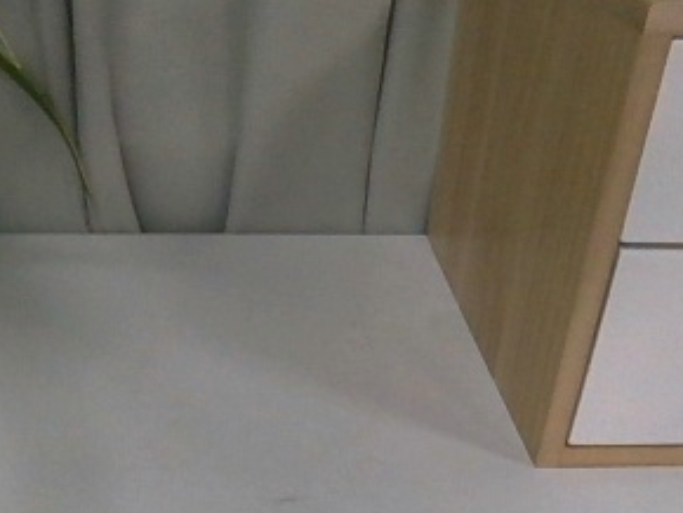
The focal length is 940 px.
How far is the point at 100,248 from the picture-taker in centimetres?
63.6

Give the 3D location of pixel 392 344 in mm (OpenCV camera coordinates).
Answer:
(29, 51, 541)

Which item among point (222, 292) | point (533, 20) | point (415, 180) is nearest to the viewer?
point (533, 20)

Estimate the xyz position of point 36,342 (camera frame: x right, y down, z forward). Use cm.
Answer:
(-17.1, 4.8, 51.6)

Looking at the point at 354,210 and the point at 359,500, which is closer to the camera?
the point at 359,500

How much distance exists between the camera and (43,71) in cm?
58.3

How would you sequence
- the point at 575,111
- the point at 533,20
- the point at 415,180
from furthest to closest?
1. the point at 415,180
2. the point at 533,20
3. the point at 575,111

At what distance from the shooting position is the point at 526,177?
46.7 centimetres

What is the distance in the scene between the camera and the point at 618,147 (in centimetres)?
36.9

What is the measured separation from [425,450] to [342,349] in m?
0.103

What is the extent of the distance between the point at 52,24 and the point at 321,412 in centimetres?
28.5

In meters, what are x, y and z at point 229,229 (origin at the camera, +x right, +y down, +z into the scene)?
(-0.078, -0.018, 0.656)

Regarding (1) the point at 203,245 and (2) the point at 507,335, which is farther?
(1) the point at 203,245

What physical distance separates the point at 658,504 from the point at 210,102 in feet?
1.178

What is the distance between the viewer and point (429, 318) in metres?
0.574

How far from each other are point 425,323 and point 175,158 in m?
0.198

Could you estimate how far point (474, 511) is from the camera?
410 mm

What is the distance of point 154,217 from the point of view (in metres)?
0.646

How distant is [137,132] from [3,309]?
0.473ft

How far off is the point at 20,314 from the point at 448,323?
10.04 inches

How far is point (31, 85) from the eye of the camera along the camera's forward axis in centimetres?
58.0

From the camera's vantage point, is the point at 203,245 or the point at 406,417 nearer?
the point at 406,417

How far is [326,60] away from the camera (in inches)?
23.56
